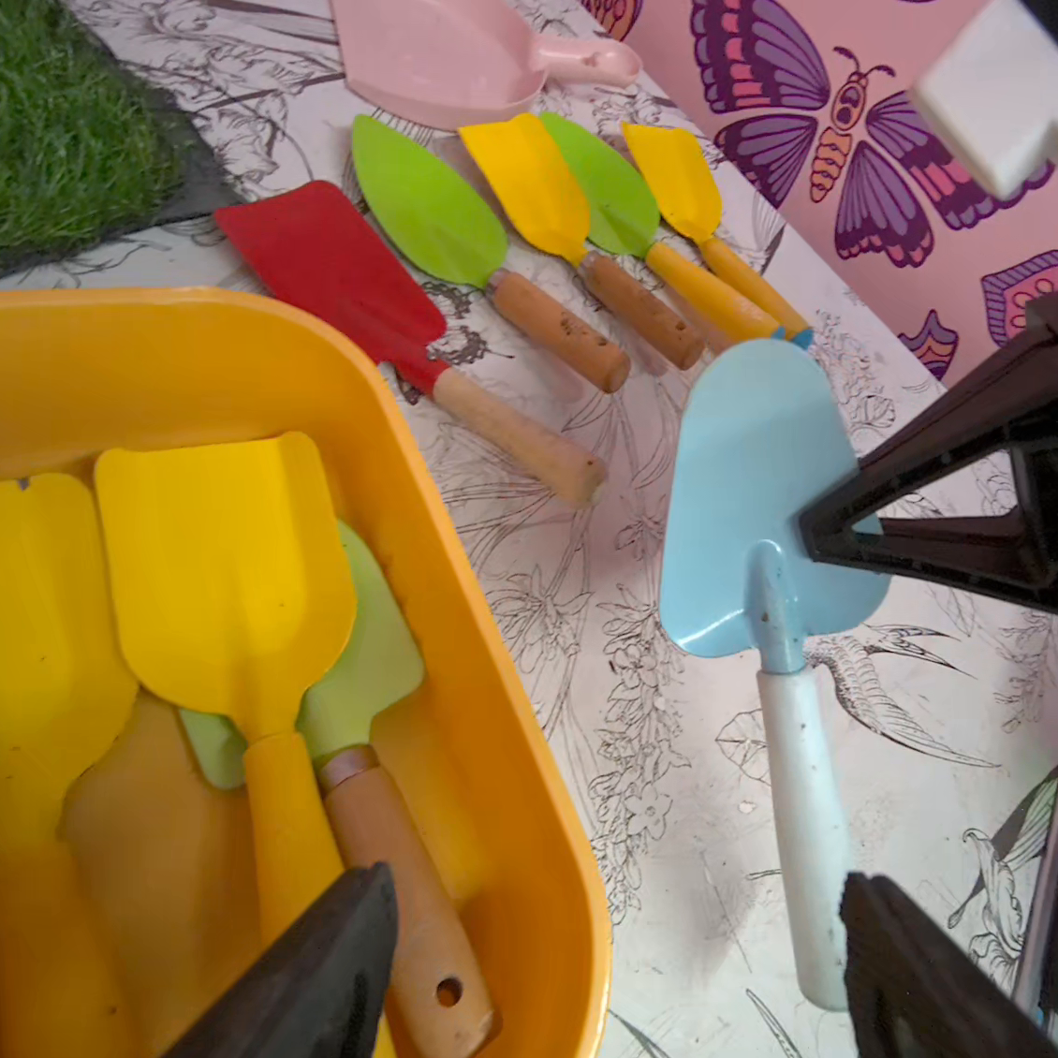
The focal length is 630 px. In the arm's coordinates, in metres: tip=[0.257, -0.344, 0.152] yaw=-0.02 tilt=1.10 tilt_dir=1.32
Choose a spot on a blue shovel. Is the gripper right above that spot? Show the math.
Blue shovel: pixel (766, 454)
Where the gripper would land: (466, 947)
Error right in the picture ≈ 0.048 m
Error up in the picture ≈ 0.109 m
Picture right, in the arm's axes = (cos(yaw), sin(yaw)) = (cos(-0.02), sin(-0.02)) = (1.000, -0.020)
Picture up, in the arm's axes = (-sin(yaw), cos(yaw)) = (0.020, 1.000)
Move = error right × picture right + error up × picture up = 0.048 × (1.000, -0.020) + 0.109 × (0.020, 1.000) = (0.050, 0.108) m
Goal = tip + move = (0.257, -0.344) + (0.050, 0.108) = (0.307, -0.236) m
Length of the move = √(0.050² + 0.108²) = 0.119 m
Lined up (within 0.02 m)? 0.119 ≥ 0.02, so no
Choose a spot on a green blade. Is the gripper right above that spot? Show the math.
Green blade: pixel (429, 208)
Where the gripper would land: (466, 947)
Error right in the picture ≈ -0.061 m
Error up in the picture ≈ 0.315 m
Picture right, in the arm's axes = (cos(yaw), sin(yaw)) = (cos(-0.02), sin(-0.02)) = (1.000, -0.020)
Picture up, in the arm's axes = (-sin(yaw), cos(yaw)) = (0.020, 1.000)
Move = error right × picture right + error up × picture up = -0.061 × (1.000, -0.020) + 0.315 × (0.020, 1.000) = (-0.055, 0.316) m
Goal = tip + move = (0.257, -0.344) + (-0.055, 0.316) = (0.202, -0.028) m
Length of the move = √((-0.055)² + 0.316²) = 0.321 m
Lined up (within 0.02 m)? 0.321 ≥ 0.02, so no
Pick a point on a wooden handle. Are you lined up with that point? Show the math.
Wooden handle: pixel (535, 314)
Where the gripper would land: (466, 947)
Error right in the picture ≈ -0.002 m
Error up in the picture ≈ 0.253 m
Picture right, in the arm's axes = (cos(yaw), sin(yaw)) = (cos(-0.02), sin(-0.02)) = (1.000, -0.020)
Picture up, in the arm's axes = (-sin(yaw), cos(yaw)) = (0.020, 1.000)
Move = error right × picture right + error up × picture up = -0.002 × (1.000, -0.020) + 0.253 × (0.020, 1.000) = (0.003, 0.253) m
Goal = tip + move = (0.257, -0.344) + (0.003, 0.253) = (0.260, -0.091) m
Length of the move = √(0.003² + 0.253²) = 0.253 m
Lined up (within 0.02 m)? 0.253 ≥ 0.02, so no
